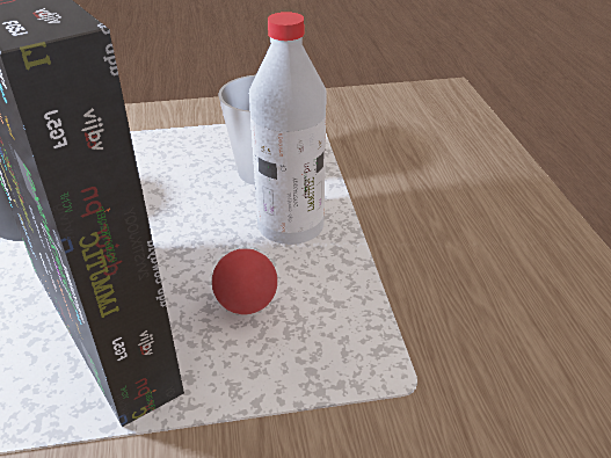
Input: is the bottle seen at (289, 137) closer than 0.3m to the camera
(yes/no)
Output: No
Input: From where the camera is, is the ball seen at (245, 281) the more distant one compared to the surface at (292, 232)? (yes/no)
Output: No
Input: Let me know the depth of the box seen at (64, 165).
Output: Approx. 0.322m
Input: Depth reading at the surface at (322, 115)?
Output: Approx. 0.550m
Input: delta depth the surface at (186, 50) vs the surface at (27, 217)?
Output: Approx. 2.336m
